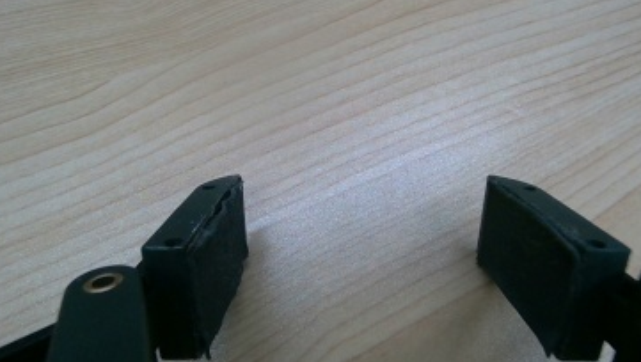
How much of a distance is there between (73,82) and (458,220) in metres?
0.141

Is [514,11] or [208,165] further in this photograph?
[514,11]

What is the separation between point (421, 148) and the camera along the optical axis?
12.4cm

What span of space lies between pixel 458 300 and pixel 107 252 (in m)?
0.096

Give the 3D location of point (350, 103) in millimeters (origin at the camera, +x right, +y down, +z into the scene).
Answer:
(10, -27, 133)

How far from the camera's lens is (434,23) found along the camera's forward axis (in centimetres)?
15.4

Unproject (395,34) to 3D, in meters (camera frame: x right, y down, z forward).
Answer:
(0.029, -0.058, 0.151)

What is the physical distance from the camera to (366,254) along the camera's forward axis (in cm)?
10.6

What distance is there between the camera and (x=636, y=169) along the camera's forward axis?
0.118 metres

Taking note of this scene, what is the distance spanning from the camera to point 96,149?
0.125m

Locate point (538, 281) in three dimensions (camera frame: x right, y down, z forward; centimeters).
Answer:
(3.9, 1.8, 6.8)

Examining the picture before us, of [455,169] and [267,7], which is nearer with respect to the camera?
[455,169]

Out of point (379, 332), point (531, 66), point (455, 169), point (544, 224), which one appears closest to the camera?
point (544, 224)

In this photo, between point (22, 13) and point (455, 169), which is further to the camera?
point (22, 13)

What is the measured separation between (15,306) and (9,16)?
0.126 metres

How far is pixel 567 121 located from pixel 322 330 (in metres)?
0.106

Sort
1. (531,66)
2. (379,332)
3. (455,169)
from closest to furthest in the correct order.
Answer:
(379,332) < (455,169) < (531,66)

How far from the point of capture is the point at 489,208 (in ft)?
0.278

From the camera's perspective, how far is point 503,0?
160 millimetres

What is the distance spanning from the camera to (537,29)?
0.497 ft

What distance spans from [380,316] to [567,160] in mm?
78

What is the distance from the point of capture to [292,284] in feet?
0.336

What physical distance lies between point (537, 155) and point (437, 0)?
0.081 m
